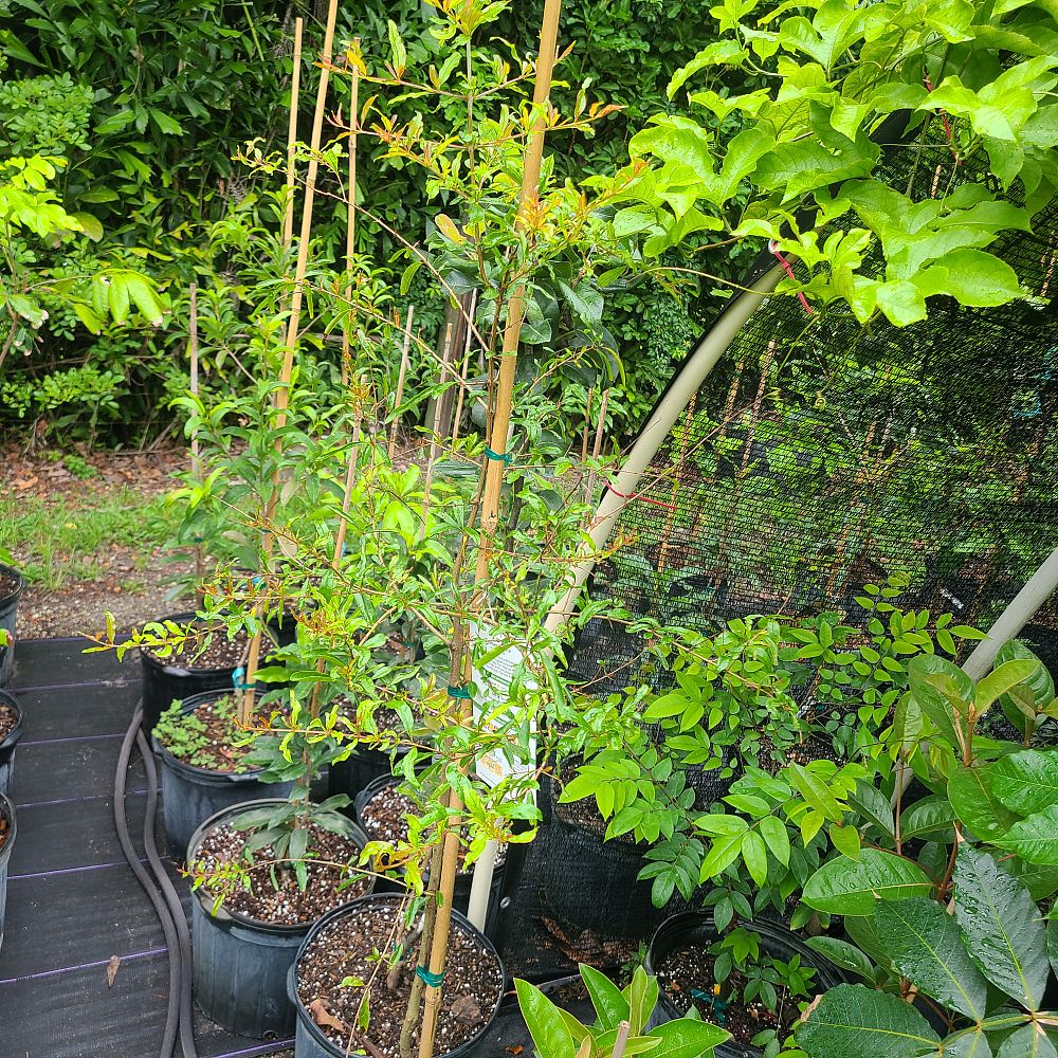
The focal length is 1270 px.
distance camera the black plastic nursery pot at pixel (241, 956) Answer: 1.97 m
What's the depth of the black nursery pot rim at pixel (705, 929) in this frame? Answer: 1.97 m
Let me check the distance from the black nursery pot rim at pixel (705, 929) to the black plastic nursery pot at pixel (241, 956). Answer: 0.72 m
How far would I have to move to get from the spot at (751, 391) to the spot at (537, 362) in a straight line? Answer: 0.33 m
What distance separates the spot at (751, 391) from the camera? Answer: 1.75 m
What distance separates the spot at (714, 604) from the camera? Answer: 1.90 m
